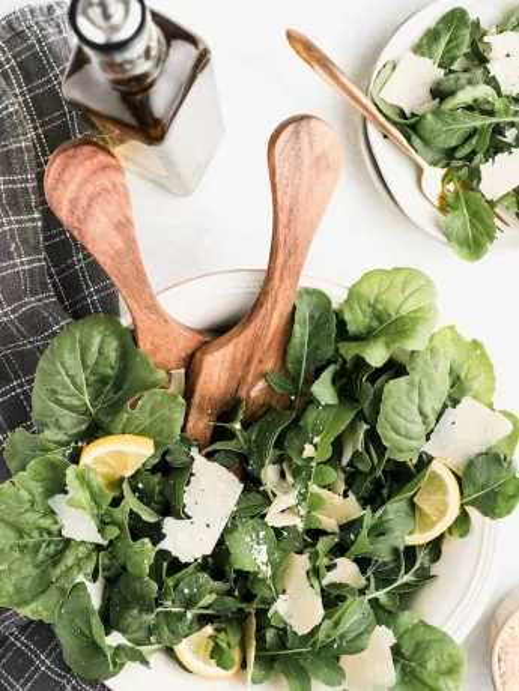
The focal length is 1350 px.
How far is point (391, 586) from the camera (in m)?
0.870
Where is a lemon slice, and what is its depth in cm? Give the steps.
Position in the image: (435, 505)
Edges: (421, 544), (447, 467)
Size in the image = sqrt((447 - 421)^2 + (544 - 467)^2) = 81 px
True size: about 5.2 cm
Depth = focal length * true size / size in the image = 1350 * 5.2 / 81 = 86.7 cm
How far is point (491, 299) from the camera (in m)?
0.975
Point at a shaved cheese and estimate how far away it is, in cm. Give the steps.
Position in the image: (202, 511)
Edges: (181, 561), (221, 467)
Size in the image = sqrt((221 - 181)^2 + (561 - 467)^2) = 102 px
True size: about 6.3 cm
Depth = focal length * true size / size in the image = 1350 * 6.3 / 102 = 83.4 cm
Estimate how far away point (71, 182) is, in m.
0.776
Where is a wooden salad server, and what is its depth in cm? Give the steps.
Position in the image: (274, 305)
Edges: (205, 443), (322, 122)
Size in the image = sqrt((322 - 205)^2 + (443 - 122)^2) = 342 px
True size: about 21.4 cm
Depth = focal length * true size / size in the image = 1350 * 21.4 / 342 = 84.5 cm
